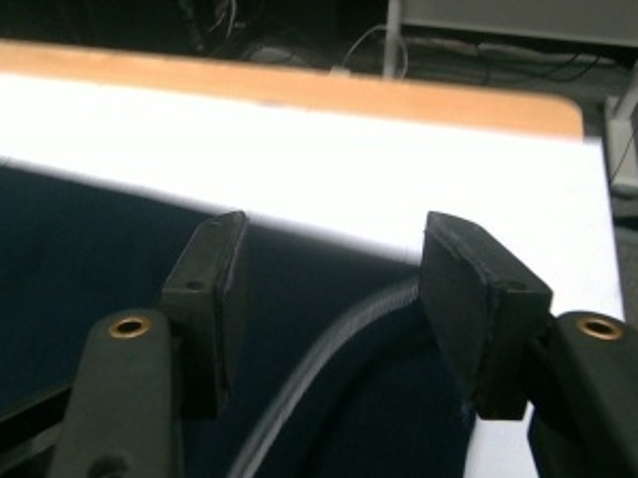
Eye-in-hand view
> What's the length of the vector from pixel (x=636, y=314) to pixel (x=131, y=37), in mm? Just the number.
1613
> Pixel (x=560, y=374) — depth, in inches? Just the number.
2.6
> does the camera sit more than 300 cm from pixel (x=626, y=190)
no
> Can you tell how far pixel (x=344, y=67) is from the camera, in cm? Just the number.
176.0
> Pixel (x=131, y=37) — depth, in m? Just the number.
1.481
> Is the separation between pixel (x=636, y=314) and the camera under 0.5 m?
no
